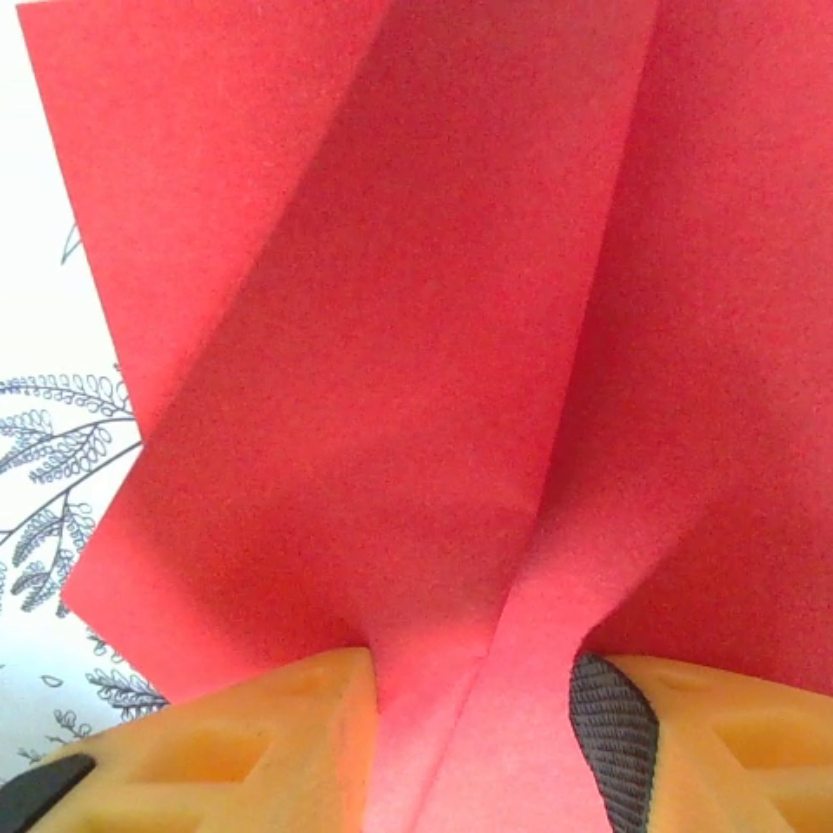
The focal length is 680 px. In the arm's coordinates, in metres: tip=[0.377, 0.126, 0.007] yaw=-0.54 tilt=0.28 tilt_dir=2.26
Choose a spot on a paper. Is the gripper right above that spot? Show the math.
Paper: pixel (500, 295)
Where the gripper would land: (496, 674)
Offset right in the picture ≈ 0.002 m
Offset up in the picture ≈ 0.053 m
Picture right, in the arm's axes = (cos(yaw), sin(yaw)) = (cos(-0.54), sin(-0.54)) = (0.858, -0.514)
Picture up, in the arm's axes = (-sin(yaw), cos(yaw)) = (0.514, 0.858)
Move = offset right · picture right + offset up · picture up = 0.002 · (0.858, -0.514) + 0.053 · (0.514, 0.858) = (0.029, 0.044) m
Target = tip + move = (0.377, 0.126) + (0.029, 0.044) = (0.406, 0.170) m
Length of the move = √(0.029² + 0.044²) = 0.053 m
Lined up (within 0.02 m)? 0.053 ≥ 0.02, so no
